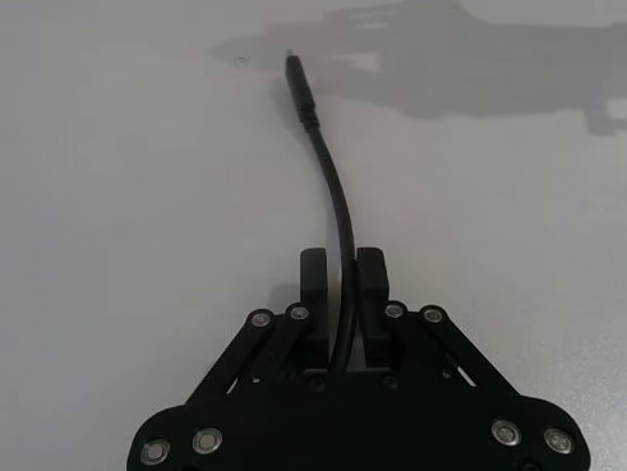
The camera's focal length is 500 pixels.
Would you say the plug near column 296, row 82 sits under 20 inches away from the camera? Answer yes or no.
Yes

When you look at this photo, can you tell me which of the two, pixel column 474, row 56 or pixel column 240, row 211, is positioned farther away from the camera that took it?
Pixel column 474, row 56

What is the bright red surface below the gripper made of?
The surface isn't red; it is a plain pale grey, and its material isn't clear.

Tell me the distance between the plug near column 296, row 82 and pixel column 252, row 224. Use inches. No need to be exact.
3 inches

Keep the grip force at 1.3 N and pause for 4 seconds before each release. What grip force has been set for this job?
The grip force is set at 1.3 N.

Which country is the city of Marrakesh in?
Morocco

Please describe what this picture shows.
A black gripper holds a black cable with a slim connector at its end above a plain pale grey surface, with a shadow falling across the top right.

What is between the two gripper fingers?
A black cable

